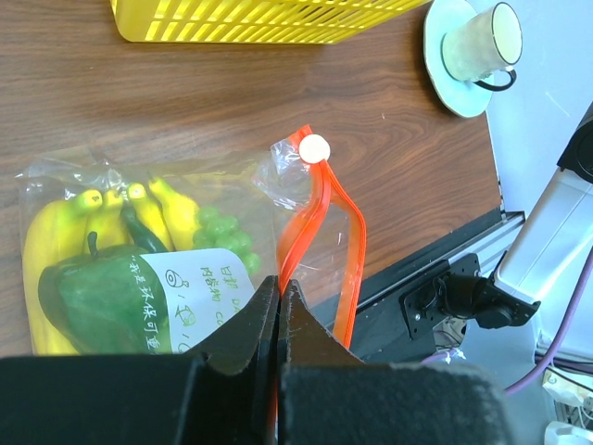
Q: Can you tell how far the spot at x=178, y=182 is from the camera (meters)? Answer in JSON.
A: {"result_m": 0.330}
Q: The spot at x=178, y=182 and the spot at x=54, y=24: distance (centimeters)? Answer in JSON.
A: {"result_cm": 15.8}
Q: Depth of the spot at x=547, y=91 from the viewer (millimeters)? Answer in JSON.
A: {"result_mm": 624}
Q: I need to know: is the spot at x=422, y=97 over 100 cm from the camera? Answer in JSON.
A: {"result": false}
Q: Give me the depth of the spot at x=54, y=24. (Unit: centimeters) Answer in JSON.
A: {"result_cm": 29.2}
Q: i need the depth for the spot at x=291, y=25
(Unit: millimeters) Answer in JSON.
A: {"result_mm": 343}
